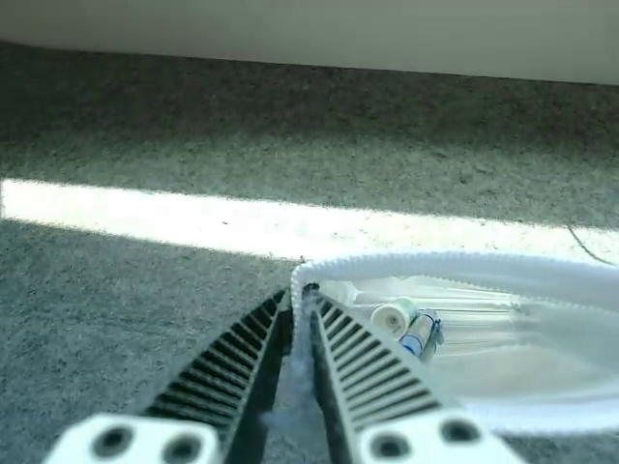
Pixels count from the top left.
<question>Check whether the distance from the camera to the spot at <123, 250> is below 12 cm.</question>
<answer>no</answer>
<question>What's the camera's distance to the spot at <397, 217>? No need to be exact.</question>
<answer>About 29 cm from the camera.</answer>
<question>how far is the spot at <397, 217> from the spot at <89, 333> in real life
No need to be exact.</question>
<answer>Looks like 20 cm.</answer>
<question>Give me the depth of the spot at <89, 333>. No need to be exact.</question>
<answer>It's about 26 cm away.</answer>
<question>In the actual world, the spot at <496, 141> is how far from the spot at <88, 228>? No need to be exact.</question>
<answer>It's about 29 cm.</answer>
